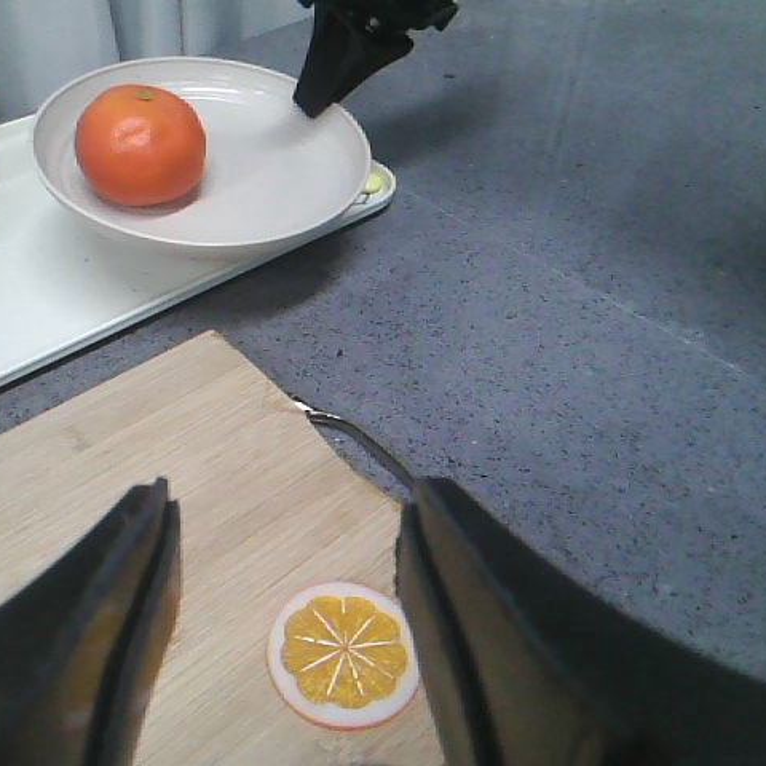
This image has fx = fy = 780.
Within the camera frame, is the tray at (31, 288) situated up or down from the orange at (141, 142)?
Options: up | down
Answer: down
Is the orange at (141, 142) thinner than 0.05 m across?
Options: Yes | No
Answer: No
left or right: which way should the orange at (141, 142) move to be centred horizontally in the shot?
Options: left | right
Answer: right
